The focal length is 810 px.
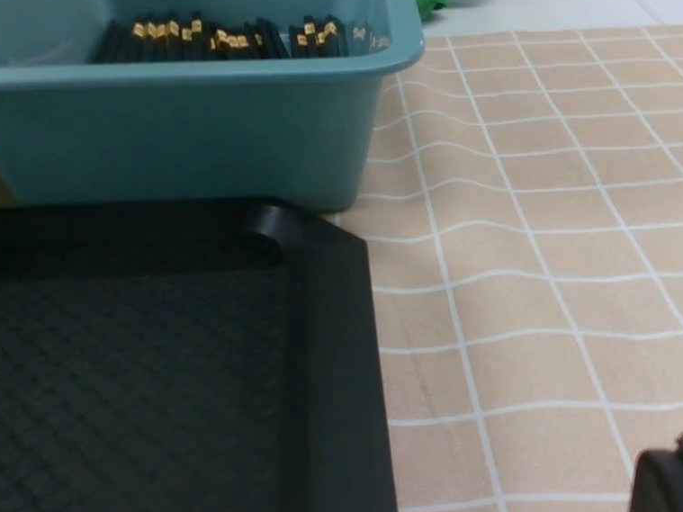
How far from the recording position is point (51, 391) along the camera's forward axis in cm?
32.1

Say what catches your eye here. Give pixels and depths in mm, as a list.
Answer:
- blue box [159,139]: 379 mm
- black textured tray [24,391]: 321 mm
- brown table [611,273]: 371 mm

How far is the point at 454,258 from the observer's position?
384 mm

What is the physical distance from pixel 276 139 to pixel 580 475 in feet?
0.660

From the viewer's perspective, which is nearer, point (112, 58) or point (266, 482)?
point (266, 482)

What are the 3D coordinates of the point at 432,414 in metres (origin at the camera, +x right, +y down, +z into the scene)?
(0.034, 0.060, 0.305)

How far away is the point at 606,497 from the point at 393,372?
0.095m

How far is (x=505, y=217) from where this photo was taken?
41.1cm

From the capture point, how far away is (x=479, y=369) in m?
0.323

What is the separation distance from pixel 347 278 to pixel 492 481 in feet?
0.321

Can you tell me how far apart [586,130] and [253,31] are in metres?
0.247

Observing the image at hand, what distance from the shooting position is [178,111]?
0.365 meters

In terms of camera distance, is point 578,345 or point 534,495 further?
point 578,345

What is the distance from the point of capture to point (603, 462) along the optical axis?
0.926 ft

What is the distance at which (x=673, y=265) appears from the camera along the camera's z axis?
37.3 centimetres

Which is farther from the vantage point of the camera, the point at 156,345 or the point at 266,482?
the point at 156,345

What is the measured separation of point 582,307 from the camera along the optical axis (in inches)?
13.86

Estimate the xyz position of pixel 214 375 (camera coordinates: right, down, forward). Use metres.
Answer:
(-0.050, 0.047, 0.324)
